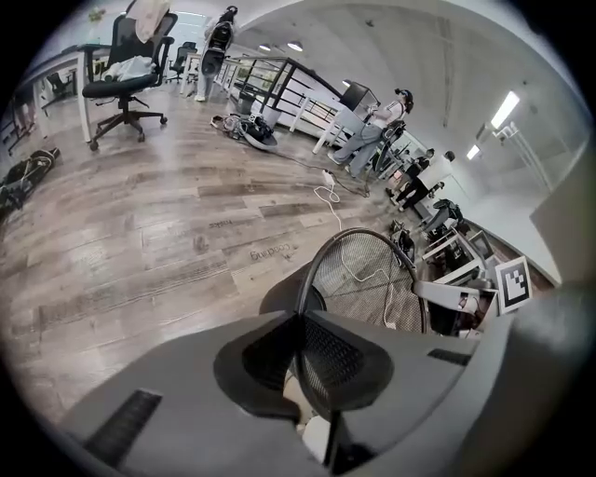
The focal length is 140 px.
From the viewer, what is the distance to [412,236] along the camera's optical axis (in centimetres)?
225.0

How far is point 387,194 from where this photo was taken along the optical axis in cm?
307.6

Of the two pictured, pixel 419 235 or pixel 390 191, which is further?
pixel 390 191

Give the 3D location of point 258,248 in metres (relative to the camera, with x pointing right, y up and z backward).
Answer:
(-0.185, -0.039, -0.627)

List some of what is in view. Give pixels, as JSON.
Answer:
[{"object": "mesh wall", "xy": [369, 279]}]

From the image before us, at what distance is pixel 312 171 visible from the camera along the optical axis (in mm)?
1405

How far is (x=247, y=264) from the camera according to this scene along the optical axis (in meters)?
0.561

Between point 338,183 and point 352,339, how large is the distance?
5.704 feet

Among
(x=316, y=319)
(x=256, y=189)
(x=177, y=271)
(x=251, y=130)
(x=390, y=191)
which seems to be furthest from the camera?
(x=390, y=191)

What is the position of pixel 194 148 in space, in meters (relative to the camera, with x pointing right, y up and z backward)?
(-0.752, 0.658, -0.765)

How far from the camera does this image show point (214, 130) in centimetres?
100.8

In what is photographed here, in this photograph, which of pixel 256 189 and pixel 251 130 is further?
pixel 251 130

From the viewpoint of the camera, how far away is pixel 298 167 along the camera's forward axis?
1.306 meters

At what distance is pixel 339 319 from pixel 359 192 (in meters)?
2.069

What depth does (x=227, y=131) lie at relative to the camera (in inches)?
41.23

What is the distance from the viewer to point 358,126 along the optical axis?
163.8cm

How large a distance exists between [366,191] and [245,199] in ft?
6.463

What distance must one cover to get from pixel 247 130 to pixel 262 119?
248 mm
